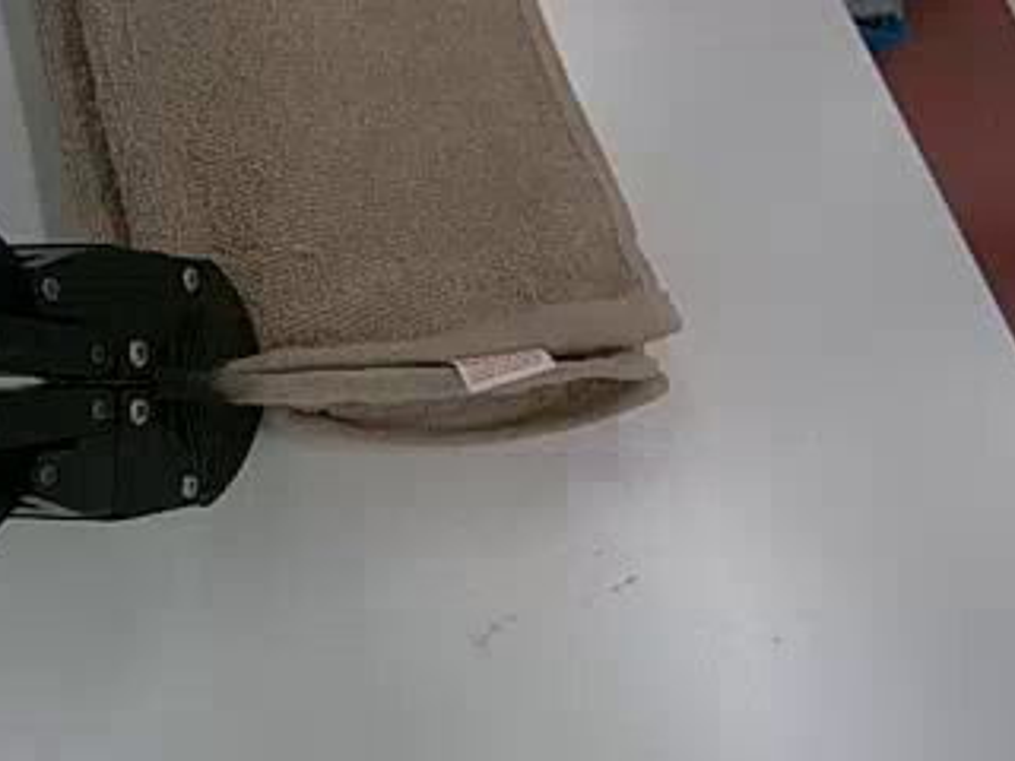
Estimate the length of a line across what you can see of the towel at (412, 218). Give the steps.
Actual size ≈ 18.7 cm
Opposite edges: (80, 218), (629, 218)
Size in the image = 629 - 80 = 549 px
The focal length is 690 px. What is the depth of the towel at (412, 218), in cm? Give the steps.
Distance = focal length * actual size / size in the image = 690 * 18.7 / 549 = 23.5 cm
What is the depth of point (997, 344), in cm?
34.8
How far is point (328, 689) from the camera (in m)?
0.191
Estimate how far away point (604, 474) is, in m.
0.244
